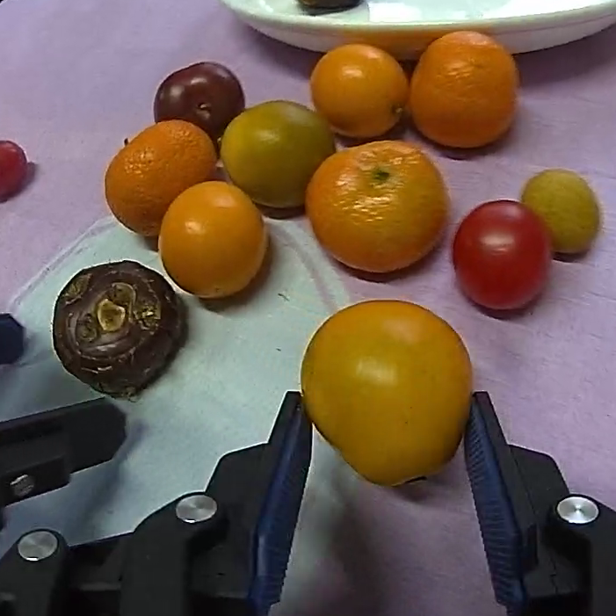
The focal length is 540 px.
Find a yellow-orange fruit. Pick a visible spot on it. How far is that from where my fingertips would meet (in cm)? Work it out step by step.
Where the fingertips would meet: pixel (393, 419), depth ≈ 12.9 cm
Yellow-orange fruit: pixel (386, 389), depth ≈ 10.2 cm
Forward = object depth - fingertip depth = 10.2 - 12.9 = -2.7 cm
Right of the fingertips ≈ -0.2 cm
Down from the fingertips ≈ -1.4 cm
Straight-line distance = √(forward² + right² + down²) = √((-2.7)² + (-0.2)² + (-1.4)²) = 3.0 cm
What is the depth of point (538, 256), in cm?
14.5
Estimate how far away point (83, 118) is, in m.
0.254
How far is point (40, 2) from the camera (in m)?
0.389
